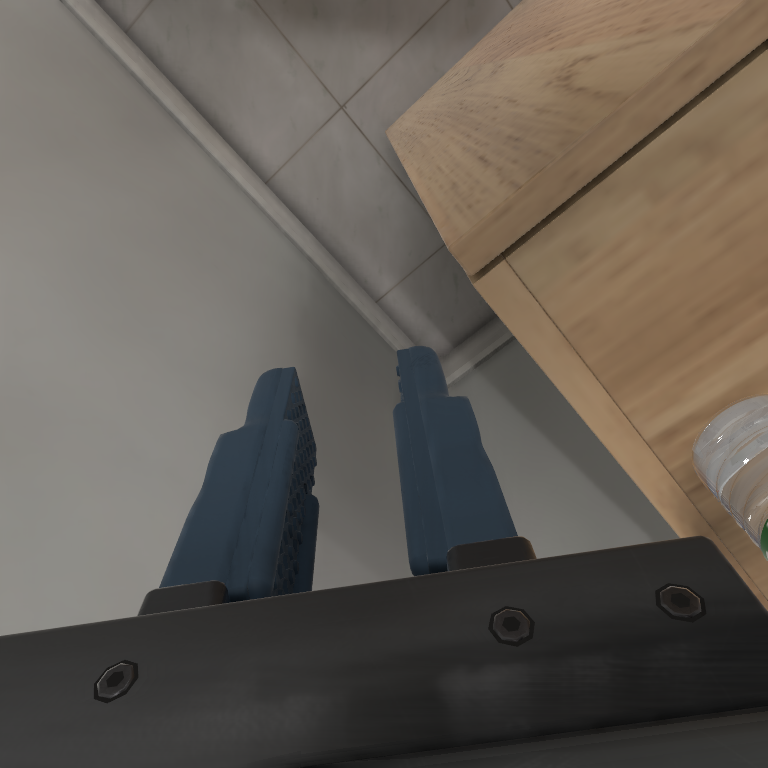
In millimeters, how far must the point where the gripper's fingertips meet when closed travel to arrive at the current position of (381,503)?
447

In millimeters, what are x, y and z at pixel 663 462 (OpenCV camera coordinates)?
(154, 43, 300)

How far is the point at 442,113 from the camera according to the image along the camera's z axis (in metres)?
0.551

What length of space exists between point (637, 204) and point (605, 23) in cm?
17.2

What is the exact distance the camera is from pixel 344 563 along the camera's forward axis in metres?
0.457

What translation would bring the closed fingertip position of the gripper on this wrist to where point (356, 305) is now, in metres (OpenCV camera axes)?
(-0.042, -0.147, 0.835)

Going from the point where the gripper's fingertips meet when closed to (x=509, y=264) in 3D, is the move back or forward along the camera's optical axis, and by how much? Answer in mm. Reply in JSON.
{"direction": "forward", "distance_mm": 91}

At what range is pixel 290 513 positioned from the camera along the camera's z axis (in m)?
0.115

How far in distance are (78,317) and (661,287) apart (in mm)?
366

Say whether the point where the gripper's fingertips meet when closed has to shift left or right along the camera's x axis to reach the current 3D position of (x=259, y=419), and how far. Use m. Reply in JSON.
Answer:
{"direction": "left", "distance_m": 0.020}

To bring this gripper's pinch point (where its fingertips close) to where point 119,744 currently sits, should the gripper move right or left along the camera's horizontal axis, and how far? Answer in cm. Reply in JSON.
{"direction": "left", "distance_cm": 1.8}

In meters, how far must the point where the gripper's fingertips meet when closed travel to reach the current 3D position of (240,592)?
0.077

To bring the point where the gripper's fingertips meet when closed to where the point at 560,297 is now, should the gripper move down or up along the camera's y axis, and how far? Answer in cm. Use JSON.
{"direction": "up", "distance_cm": 4.5}

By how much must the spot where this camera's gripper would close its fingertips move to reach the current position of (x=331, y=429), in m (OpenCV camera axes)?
(-0.049, 0.045, 0.445)

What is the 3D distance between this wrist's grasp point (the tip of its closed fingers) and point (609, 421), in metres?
0.184

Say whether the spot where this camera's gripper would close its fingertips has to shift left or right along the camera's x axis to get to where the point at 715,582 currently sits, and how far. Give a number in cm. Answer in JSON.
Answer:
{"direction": "right", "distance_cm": 4.4}

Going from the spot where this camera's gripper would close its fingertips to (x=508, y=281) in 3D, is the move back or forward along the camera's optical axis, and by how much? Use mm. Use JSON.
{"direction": "forward", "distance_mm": 94}

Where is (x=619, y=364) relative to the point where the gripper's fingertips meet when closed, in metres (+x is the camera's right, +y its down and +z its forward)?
(0.125, -0.014, 0.117)

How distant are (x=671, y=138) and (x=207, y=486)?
0.224 m

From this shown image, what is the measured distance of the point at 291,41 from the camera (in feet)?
2.875
